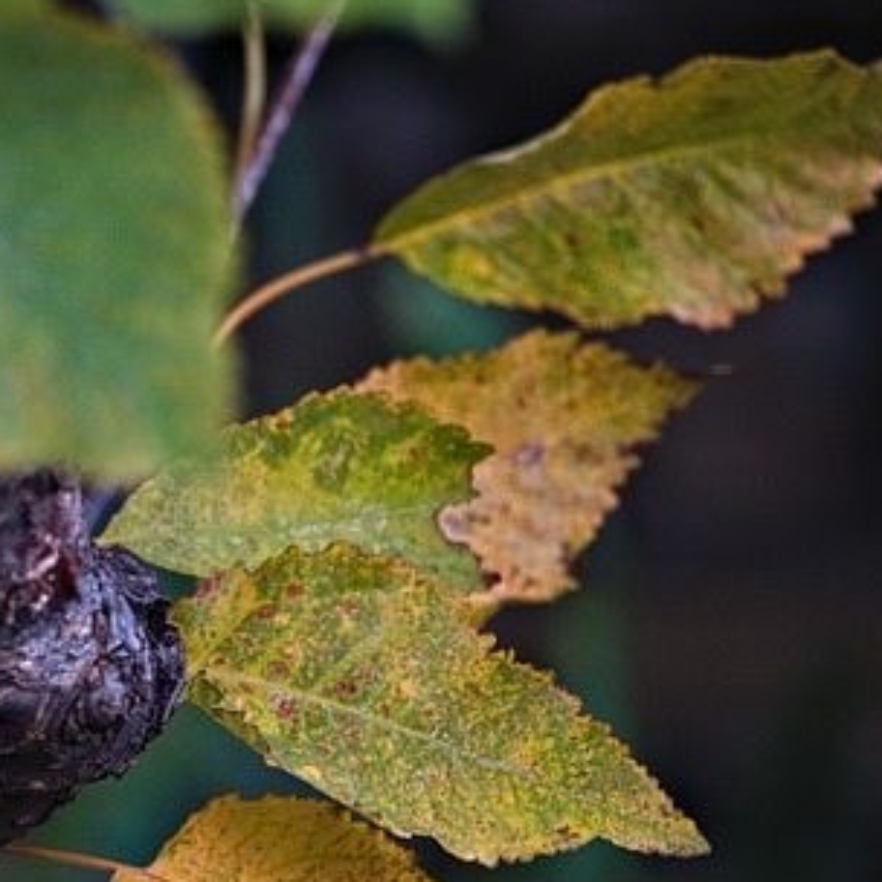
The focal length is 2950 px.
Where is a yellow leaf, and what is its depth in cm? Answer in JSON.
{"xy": [671, 187], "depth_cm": 28.6}
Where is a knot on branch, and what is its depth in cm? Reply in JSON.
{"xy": [21, 639], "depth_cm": 25.8}
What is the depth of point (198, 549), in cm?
28.3
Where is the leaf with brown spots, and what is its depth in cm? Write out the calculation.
Location: (413, 712)
Edge pixels: (187, 602), (703, 851)
Apparent size = sqrt((703 - 187)^2 + (851 - 602)^2) = 573 px
Actual size ≈ 5.2 cm
Distance from the camera = focal length * actual size / apparent size = 2950 * 5.2 / 573 = 26.8 cm
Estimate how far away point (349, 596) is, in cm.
27.1
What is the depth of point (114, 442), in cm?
18.9
